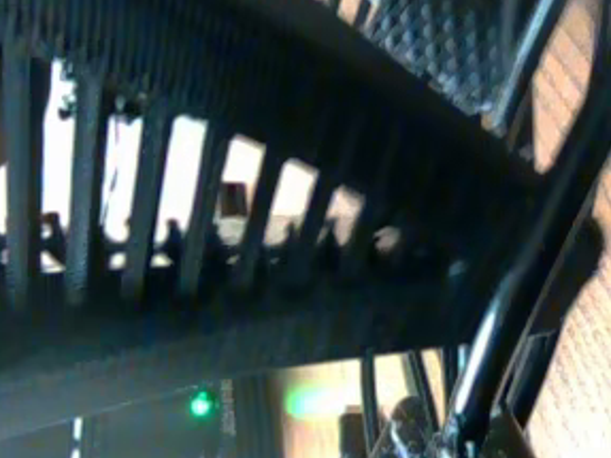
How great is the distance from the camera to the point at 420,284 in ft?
0.227

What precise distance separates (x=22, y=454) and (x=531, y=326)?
1.204ft

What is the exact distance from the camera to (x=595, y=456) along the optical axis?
0.109m

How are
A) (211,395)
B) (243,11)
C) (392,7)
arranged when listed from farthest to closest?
(211,395) → (392,7) → (243,11)

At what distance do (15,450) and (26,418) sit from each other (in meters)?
0.348

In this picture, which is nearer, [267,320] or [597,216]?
[267,320]

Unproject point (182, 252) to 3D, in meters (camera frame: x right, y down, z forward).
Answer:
(-0.011, 0.002, 0.068)

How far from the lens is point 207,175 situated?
0.197ft

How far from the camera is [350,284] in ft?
0.226

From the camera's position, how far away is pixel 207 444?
408 millimetres

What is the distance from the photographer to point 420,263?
0.070 meters

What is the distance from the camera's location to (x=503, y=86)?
0.108 m

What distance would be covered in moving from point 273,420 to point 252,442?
0.056 ft

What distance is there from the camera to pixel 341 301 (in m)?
0.069

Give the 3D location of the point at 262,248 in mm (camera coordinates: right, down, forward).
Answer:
(-4, 2, 69)

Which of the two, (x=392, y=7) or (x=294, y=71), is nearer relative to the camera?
(x=294, y=71)

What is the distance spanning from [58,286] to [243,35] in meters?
0.032

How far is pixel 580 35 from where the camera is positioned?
0.116 metres

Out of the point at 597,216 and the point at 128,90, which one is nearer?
the point at 128,90

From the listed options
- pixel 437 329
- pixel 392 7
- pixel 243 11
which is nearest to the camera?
pixel 243 11

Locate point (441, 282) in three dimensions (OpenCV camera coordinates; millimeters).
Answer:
(14, 5, 69)

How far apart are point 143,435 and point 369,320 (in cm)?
36.8
